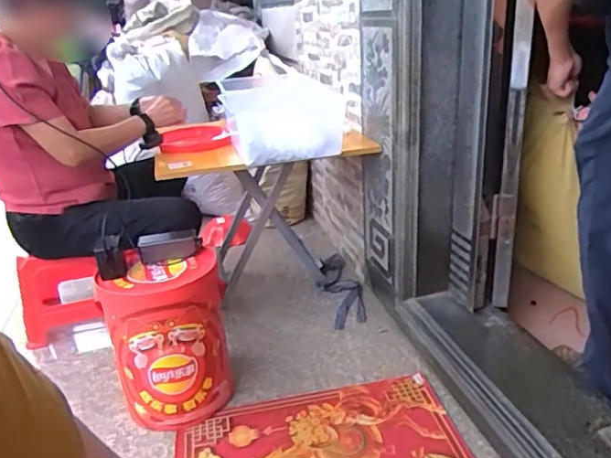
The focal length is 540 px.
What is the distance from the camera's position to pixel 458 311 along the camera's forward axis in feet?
4.656

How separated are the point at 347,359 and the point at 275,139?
0.598m

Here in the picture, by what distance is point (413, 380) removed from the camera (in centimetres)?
129.9

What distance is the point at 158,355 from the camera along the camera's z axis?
1.137 m

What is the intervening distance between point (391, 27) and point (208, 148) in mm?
597

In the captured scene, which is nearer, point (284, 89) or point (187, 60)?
point (284, 89)

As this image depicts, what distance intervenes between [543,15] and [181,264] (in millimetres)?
922

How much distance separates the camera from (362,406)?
123.8 cm

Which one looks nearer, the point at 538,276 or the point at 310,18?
the point at 538,276

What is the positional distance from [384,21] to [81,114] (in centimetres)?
80.4

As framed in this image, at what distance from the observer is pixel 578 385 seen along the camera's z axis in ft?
3.852

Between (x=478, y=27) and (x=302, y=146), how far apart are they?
49.9 centimetres

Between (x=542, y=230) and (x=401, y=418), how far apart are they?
2.398 ft

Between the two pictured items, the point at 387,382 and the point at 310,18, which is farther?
the point at 310,18

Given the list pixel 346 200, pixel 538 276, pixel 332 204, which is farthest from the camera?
pixel 332 204

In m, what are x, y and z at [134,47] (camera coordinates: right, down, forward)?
(-0.687, -0.734, 2.220)

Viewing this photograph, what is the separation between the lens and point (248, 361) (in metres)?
1.428

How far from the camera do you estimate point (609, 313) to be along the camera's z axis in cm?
104.1

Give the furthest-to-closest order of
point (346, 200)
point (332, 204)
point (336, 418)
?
1. point (332, 204)
2. point (346, 200)
3. point (336, 418)

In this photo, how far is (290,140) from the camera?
1416 mm

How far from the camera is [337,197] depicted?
1990 mm

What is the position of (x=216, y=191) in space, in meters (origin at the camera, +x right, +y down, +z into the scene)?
(-0.374, -0.157, 2.296)

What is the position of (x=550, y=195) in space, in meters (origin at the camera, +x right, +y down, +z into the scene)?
(0.666, -0.092, 1.471)
